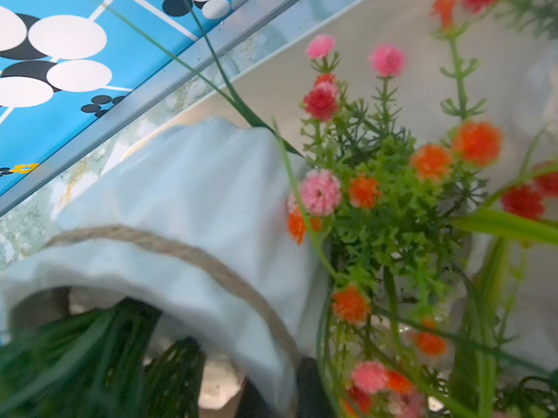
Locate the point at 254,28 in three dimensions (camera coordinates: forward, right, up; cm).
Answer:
(27.4, -2.0, 13.9)

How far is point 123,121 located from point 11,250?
0.924ft

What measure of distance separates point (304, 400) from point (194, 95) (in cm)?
26.2

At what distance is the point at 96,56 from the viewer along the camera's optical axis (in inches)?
11.29

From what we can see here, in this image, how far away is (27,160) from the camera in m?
0.424

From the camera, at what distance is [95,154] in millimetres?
358

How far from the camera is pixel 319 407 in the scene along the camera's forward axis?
0.073 m

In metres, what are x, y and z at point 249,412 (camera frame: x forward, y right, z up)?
(0.078, -0.007, -0.042)

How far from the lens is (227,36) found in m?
0.285

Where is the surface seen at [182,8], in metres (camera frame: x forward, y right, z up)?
(0.265, -0.079, 0.152)

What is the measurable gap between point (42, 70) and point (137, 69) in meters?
0.080

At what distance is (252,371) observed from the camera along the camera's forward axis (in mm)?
81

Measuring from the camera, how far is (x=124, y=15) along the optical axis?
0.253 meters

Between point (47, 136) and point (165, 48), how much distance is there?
0.195m

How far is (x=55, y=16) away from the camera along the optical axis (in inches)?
9.17

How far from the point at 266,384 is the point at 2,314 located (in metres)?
0.073

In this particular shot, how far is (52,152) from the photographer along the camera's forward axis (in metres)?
0.422
